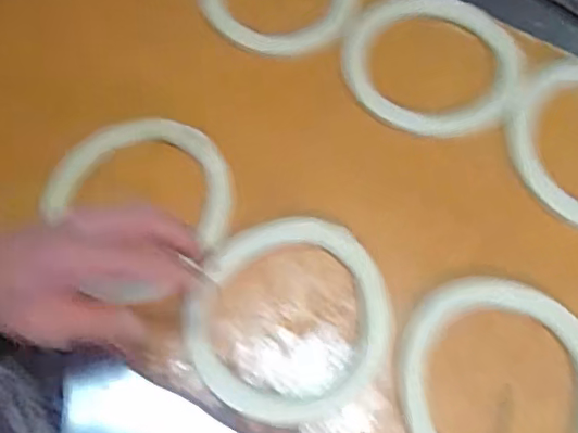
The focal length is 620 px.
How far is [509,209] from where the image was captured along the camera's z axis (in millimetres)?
532

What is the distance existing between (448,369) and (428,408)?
0.107ft

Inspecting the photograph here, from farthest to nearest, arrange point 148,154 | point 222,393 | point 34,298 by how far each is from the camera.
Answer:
point 148,154 → point 222,393 → point 34,298

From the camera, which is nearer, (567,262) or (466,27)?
(567,262)

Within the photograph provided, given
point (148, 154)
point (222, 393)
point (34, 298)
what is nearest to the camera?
point (34, 298)

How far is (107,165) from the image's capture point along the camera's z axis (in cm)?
54.6

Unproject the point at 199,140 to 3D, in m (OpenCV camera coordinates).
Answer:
(-0.080, -0.068, 0.538)

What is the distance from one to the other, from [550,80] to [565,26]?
0.11 meters

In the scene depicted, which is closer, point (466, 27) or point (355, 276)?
point (355, 276)

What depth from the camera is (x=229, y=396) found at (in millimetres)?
478

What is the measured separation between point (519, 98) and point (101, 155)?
38.0 centimetres

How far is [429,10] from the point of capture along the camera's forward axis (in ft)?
1.91

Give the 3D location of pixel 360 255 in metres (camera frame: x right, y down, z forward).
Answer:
(0.056, 0.030, 0.500)

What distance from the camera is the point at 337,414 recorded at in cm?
47.4

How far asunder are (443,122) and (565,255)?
15.0cm

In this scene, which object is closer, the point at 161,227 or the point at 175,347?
the point at 161,227

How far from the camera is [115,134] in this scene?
54.5 centimetres

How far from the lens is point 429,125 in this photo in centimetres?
56.2

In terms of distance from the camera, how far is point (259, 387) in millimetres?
479

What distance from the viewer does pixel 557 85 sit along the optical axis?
554 mm

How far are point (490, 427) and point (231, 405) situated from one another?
0.19 metres

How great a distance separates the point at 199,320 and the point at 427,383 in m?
0.18

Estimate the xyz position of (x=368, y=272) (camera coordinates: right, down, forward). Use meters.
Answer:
(0.063, 0.043, 0.500)
